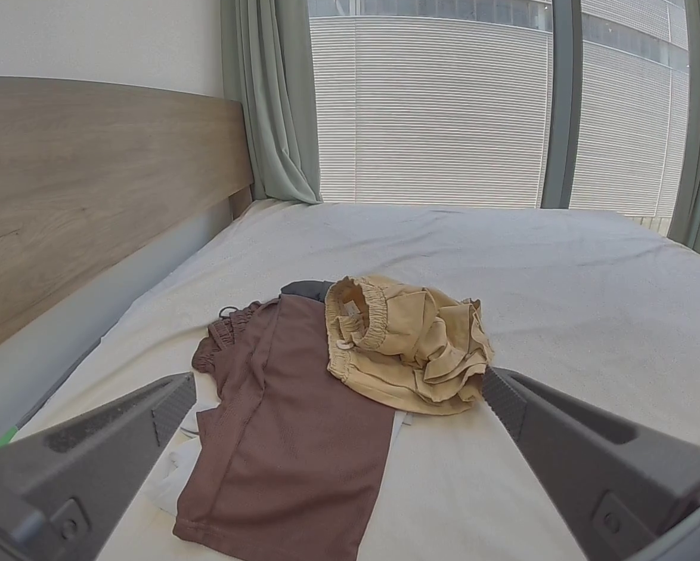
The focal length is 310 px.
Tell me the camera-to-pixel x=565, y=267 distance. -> 81.6 cm
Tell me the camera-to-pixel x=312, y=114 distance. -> 122.8 cm
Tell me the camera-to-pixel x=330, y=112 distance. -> 131.7 cm
